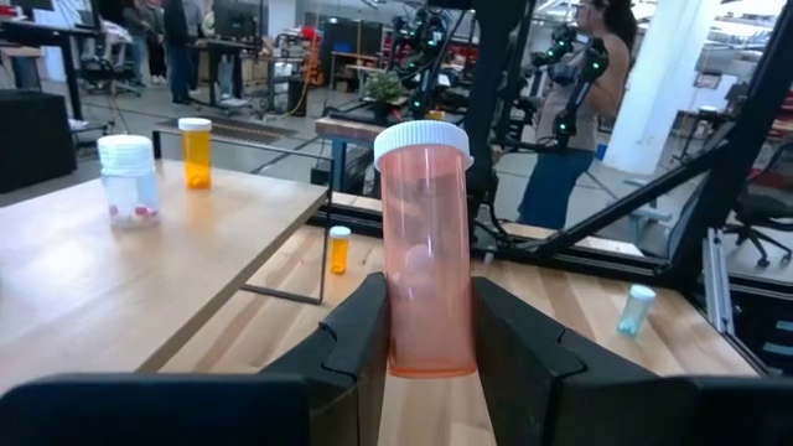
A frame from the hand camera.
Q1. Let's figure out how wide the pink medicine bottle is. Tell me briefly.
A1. 2.2 centimeters wide.

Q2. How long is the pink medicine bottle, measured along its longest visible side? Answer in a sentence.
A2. It measures roughly 6.5 centimeters.

